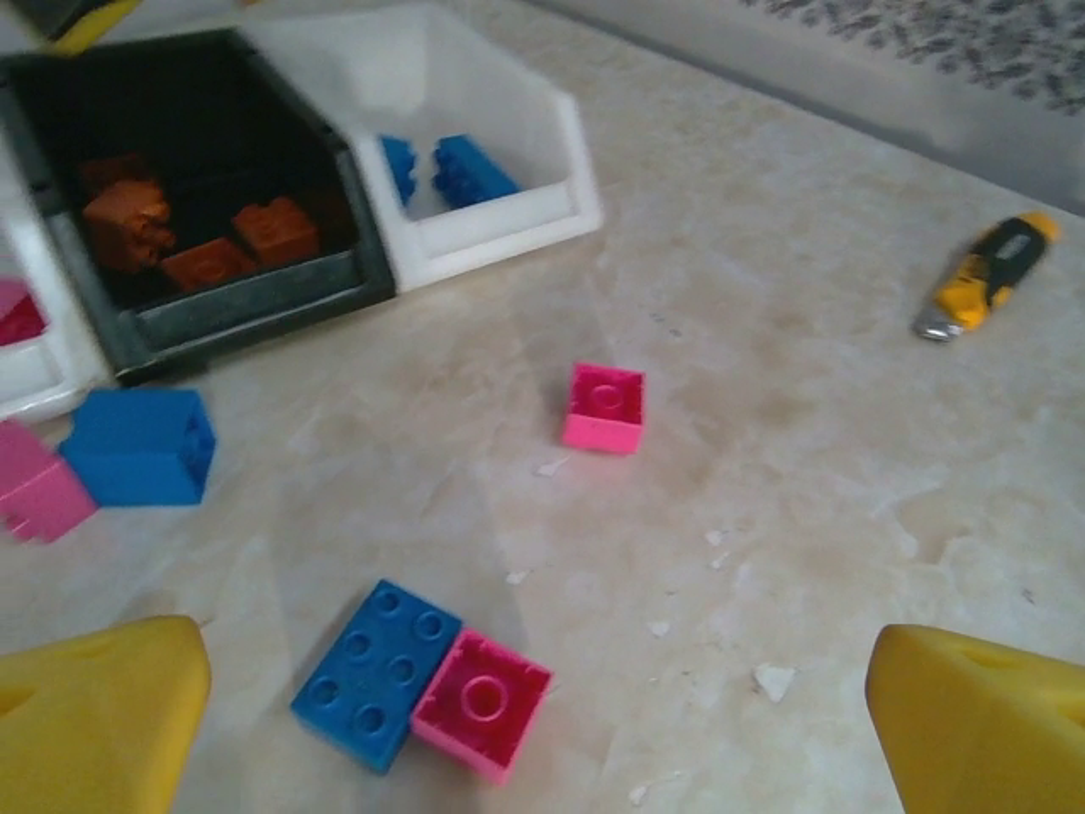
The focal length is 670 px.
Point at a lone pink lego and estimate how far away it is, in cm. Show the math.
Pixel: (606, 409)
Edge pixels: (600, 452), (612, 368)
Size in pixels = sqrt((612 - 600)^2 + (452 - 368)^2) = 85 px
True size: about 3.8 cm
Distance from the camera = focal length * true size / size in pixels = 670 * 3.8 / 85 = 30.0 cm
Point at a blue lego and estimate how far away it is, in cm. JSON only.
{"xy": [375, 674], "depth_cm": 20.0}
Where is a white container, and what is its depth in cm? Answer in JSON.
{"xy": [494, 229], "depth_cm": 32.7}
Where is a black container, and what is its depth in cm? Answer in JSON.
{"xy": [256, 324], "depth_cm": 27.5}
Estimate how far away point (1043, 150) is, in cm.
52.2
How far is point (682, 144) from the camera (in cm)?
48.5
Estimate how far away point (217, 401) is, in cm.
28.7
